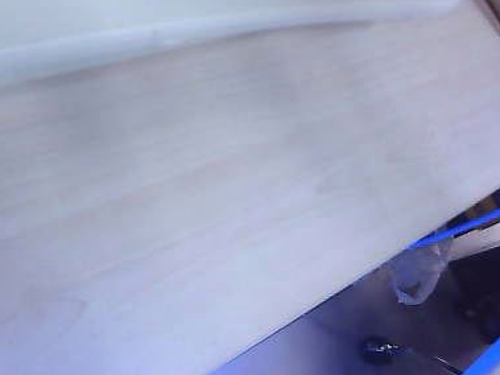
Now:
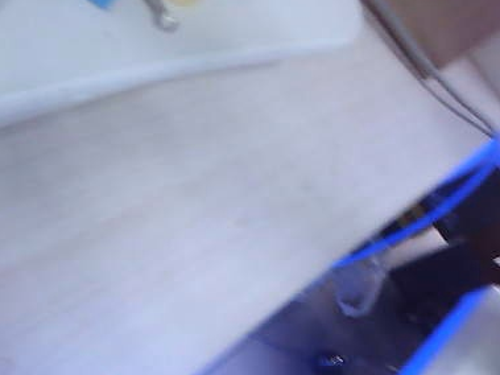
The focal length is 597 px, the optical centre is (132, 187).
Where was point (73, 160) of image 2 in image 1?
[153, 109]
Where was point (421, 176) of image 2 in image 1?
out of view
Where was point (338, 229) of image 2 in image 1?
[421, 205]
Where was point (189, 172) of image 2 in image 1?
[270, 132]
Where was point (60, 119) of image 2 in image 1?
[142, 66]
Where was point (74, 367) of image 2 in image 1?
[144, 317]
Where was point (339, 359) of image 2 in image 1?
[388, 347]
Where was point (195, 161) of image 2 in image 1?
[277, 122]
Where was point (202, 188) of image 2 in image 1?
[283, 149]
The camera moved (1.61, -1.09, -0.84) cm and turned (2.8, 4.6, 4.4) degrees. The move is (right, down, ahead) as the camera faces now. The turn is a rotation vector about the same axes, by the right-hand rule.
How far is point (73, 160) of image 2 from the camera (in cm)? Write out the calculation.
Match in image 1: (153, 109)
Lens distortion: small
Corrected for the turn = (153, 109) rotated by (-2.8, -4.6, -4.4) degrees = (100, 139)
Shift in x = 100 - 73 = 27 px
Pixels from centre = 100 - 132 = -32 px
Depth = (focal length * move right - pixels from centre * move ahead) / shift = (597 * 1.61 - (-32) * (-0.84)) / 27 = (961.17 - 26.88) / 27 = 934.29 / 27 = 34.6 cm
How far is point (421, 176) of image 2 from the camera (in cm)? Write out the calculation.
Match in image 1: out of view, so can't triangulate
Depth by eye ~ 52.0 cm
